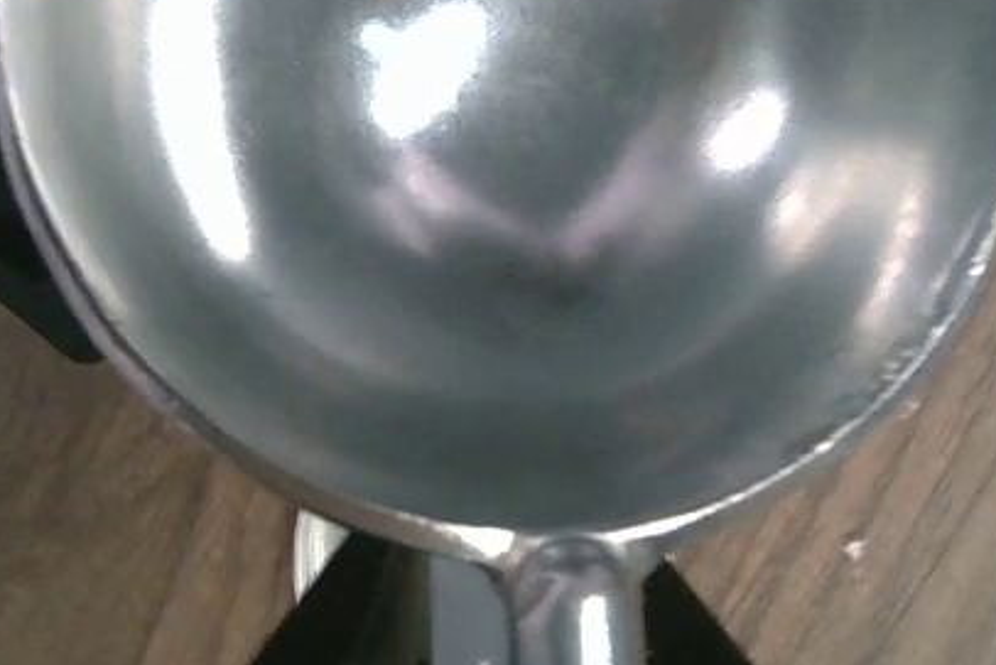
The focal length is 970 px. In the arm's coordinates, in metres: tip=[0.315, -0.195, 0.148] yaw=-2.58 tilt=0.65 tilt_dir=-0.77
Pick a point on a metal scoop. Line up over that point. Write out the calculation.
Metal scoop: pixel (521, 3)
Going straight down, the gripper lands at: (496, 557)
Offset right in the picture ~ 0.003 m
Offset up in the picture ~ 0.061 m
Picture right, in the arm's axes = (cos(yaw), sin(yaw)) = (cos(-2.58), sin(-2.58)) = (-0.846, -0.533)
Picture up, in the arm's axes = (-sin(yaw), cos(yaw)) = (0.533, -0.846)
Move = offset right * picture right + offset up * picture up = 0.003 * (-0.846, -0.533) + 0.061 * (0.533, -0.846) = (0.030, -0.053) m
Goal = tip + move = (0.315, -0.195) + (0.030, -0.053) = (0.345, -0.248) m
Distance to move = sqrt(0.030**2 + (-0.053)**2) = 0.061 m
Lined up before the move (within 0.02 m)? 0.061 >= 0.02, so no
